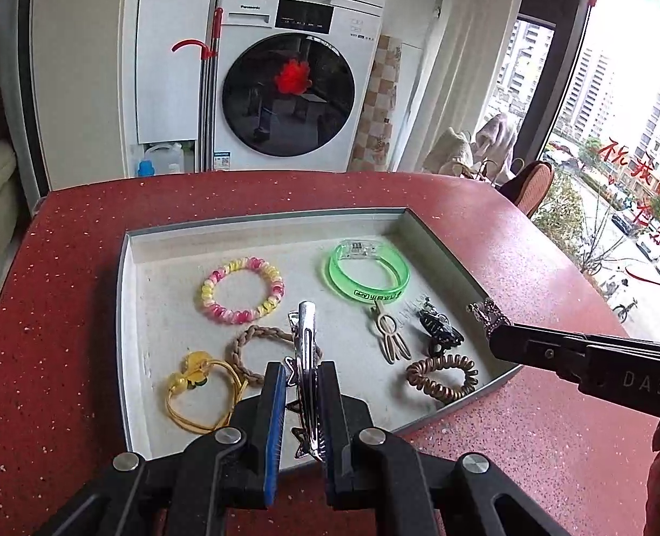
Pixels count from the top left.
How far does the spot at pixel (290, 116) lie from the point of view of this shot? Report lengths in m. 1.163m
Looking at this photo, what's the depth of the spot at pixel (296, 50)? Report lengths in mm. 989mm
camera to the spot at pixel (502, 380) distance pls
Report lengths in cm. 22.3cm
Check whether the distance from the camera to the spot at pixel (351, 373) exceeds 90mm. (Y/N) Y
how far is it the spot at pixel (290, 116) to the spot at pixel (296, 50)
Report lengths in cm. 26.4cm
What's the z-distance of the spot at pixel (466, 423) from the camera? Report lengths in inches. 8.6in
